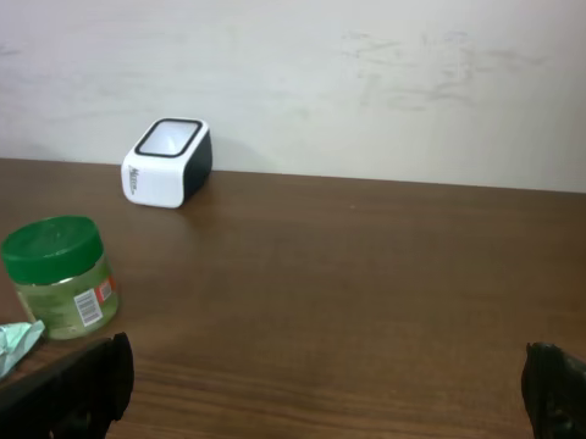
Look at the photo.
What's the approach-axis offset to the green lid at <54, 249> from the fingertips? Approximately 184 mm
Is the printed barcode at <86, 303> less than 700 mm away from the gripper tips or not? Yes
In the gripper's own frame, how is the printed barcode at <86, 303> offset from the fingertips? 186 mm left, 122 mm down and 185 mm forward
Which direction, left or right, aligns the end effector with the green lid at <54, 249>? Left
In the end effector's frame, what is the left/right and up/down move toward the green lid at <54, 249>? 198 mm left and 72 mm down
